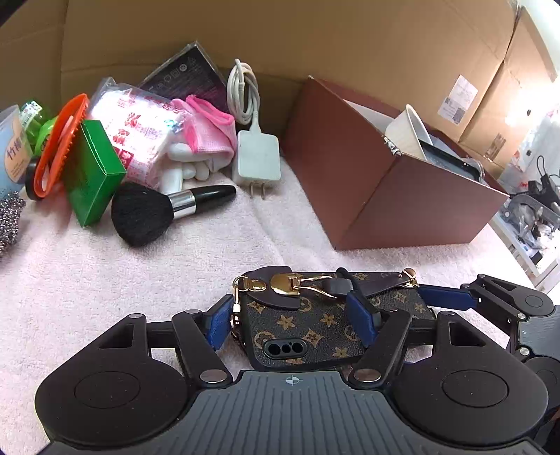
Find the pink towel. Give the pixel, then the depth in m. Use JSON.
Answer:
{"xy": [105, 280], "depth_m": 0.142}

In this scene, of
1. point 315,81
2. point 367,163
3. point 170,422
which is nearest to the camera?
point 170,422

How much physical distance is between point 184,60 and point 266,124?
145mm

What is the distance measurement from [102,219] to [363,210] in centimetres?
21.2

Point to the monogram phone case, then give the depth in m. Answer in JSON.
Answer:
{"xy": [301, 329], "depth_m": 0.129}

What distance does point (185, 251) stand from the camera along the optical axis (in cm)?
18.2

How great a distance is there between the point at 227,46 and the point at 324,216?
0.218 meters

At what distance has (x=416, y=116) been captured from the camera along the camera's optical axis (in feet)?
0.930

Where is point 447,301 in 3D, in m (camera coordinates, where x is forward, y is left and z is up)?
(0.184, -0.130, -0.052)

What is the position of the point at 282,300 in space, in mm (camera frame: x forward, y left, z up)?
(139, 4, -34)

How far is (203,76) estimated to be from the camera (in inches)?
8.36

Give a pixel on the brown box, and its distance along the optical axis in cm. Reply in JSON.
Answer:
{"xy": [403, 196], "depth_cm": 19.8}

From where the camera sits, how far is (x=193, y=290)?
16.2 centimetres

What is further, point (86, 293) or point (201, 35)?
point (201, 35)

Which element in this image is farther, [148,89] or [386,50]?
[386,50]

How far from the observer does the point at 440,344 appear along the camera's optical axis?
0.068 m

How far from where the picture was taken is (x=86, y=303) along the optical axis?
4.93 inches

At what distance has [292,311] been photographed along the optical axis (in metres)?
0.137

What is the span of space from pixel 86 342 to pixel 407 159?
241 millimetres

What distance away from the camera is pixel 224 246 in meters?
0.196
